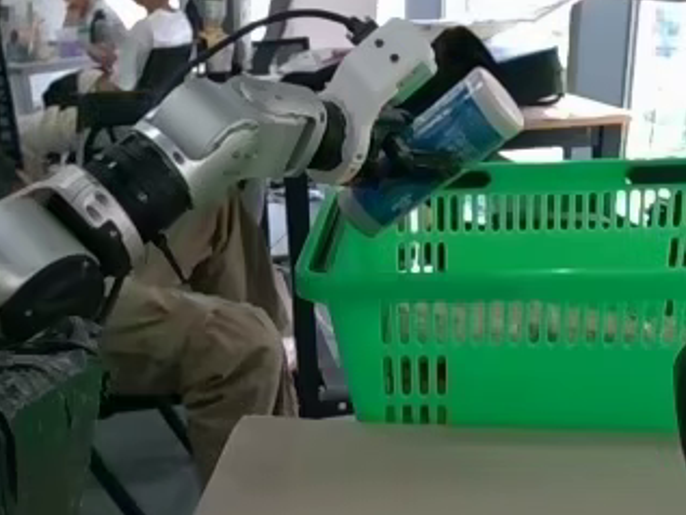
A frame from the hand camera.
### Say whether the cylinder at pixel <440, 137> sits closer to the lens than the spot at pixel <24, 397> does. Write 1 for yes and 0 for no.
0

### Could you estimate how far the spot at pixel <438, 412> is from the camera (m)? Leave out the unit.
0.566

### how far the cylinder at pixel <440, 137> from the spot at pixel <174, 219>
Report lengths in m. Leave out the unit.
0.185

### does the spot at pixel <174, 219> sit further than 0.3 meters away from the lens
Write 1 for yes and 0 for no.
1

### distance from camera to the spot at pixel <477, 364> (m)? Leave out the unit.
0.544

